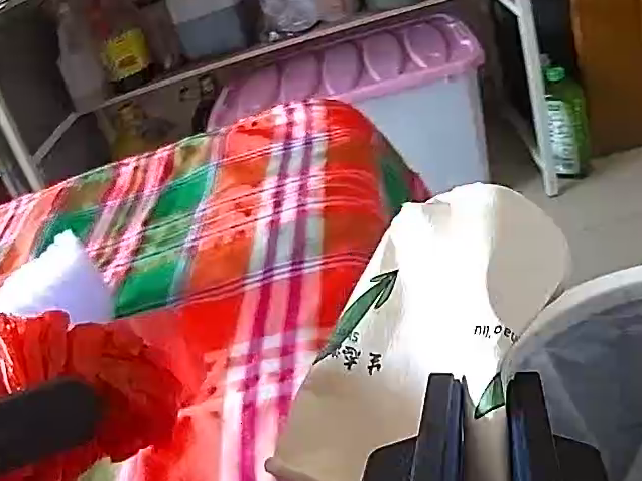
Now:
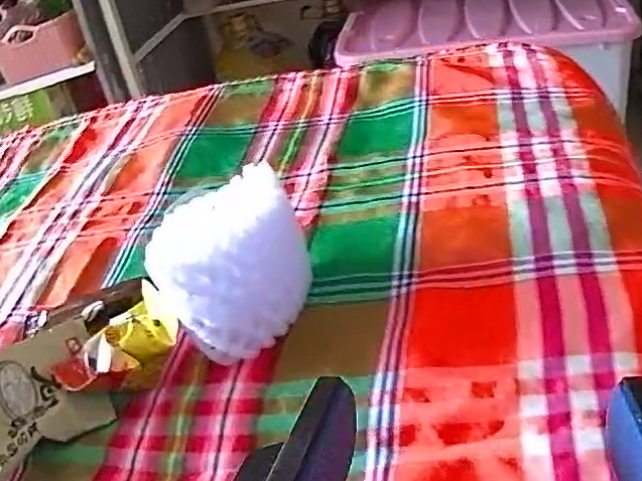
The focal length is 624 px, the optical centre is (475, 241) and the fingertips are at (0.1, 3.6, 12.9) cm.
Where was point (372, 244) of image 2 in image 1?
[159, 282]
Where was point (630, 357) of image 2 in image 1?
[310, 331]
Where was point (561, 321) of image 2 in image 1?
[267, 313]
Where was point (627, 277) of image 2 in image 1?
[325, 273]
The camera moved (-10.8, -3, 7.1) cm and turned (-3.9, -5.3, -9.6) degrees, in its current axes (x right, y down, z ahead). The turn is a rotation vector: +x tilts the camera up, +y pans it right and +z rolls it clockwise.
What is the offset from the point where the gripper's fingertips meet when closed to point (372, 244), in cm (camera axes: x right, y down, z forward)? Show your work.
In image 1: (159, 282)
Lens distortion: too large to triangulate
Depth ≈ 28.0 cm
Right of the camera = (x − centre x) × depth / focal length = (372 − 475) × 28.0 / 624 = -4.6 cm
Down from the camera = (y − centre y) × depth / focal length = (244 − 241) × 28.0 / 624 = 0.1 cm
From the fingertips = (right, down, depth) − fingertips = (-4.6, 0.1, 28.0) − (0.1, 3.6, 12.9) = (-4.7, -3.5, 15.1) cm
Would the fingertips close on that exact spot? no
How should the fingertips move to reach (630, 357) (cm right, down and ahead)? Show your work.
In image 1: (310, 331)
Lens distortion: small
Without the rotation = (310, 331) rotated by (3.9, 5.3, 9.6) degrees = (362, 264)
Shift in x = 362 − 630 = -268 px
Pixels from centre = 362 − 475 = -113 px
Depth = (focal length × move right − pixels from centre × move ahead) / shift = (624 × (-10.8) − (-113) × 7.1) / (-268) = (-6739.2 − (-802.3)) / (-268) = -5936.9 / (-268) = 22.2 cm
Right of the camera ≈ 5.7 cm
Down from the camera ≈ 4.3 cm
From the fingertips = (right, down, depth) − fingertips = (5.7, 4.3, 22.2) − (0.1, 3.6, 12.9) = (5.6, 0.7, 9.3) cm
Would the fingertips close on that exact spot? no
